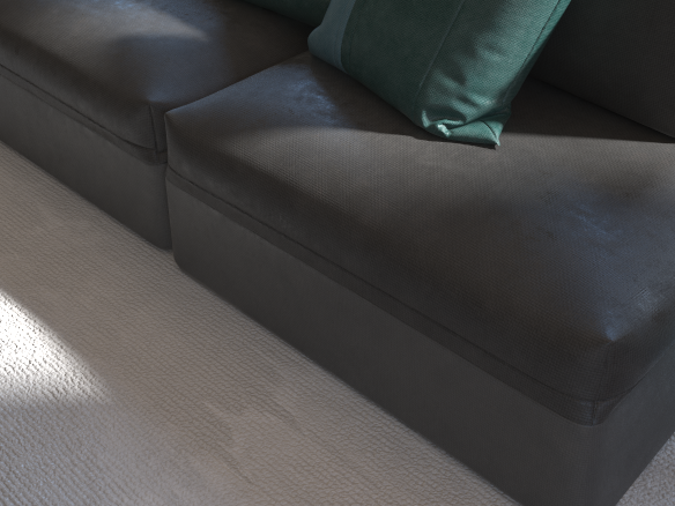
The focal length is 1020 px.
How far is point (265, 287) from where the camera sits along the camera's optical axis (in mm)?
1883

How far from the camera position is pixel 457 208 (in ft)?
5.22

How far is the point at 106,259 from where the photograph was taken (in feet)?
7.13

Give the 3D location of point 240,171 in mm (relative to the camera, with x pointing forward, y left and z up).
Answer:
(1815, 171, 144)

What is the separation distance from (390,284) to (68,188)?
1110 mm

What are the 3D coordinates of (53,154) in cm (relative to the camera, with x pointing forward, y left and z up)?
(239, 66, 23)

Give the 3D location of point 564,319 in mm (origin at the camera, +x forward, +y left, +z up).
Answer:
(1414, -312, -92)

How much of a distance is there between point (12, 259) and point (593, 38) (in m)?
1.27

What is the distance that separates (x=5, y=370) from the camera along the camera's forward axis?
1.88 meters

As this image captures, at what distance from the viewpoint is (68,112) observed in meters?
2.24

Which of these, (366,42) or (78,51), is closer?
(366,42)

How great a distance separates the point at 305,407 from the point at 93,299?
545mm

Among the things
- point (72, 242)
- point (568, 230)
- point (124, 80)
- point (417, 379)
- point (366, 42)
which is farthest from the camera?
point (72, 242)

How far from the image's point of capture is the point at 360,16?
1838mm

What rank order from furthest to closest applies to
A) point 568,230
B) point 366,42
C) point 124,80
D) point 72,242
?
point 72,242, point 124,80, point 366,42, point 568,230

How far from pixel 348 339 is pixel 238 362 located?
248mm

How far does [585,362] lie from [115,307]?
39.6 inches

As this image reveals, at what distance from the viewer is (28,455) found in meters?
1.70

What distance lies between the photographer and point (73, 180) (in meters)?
2.36

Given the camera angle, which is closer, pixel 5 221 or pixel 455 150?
pixel 455 150

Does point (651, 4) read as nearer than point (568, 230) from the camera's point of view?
No

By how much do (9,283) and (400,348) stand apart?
0.92 metres

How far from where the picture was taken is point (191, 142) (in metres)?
1.90
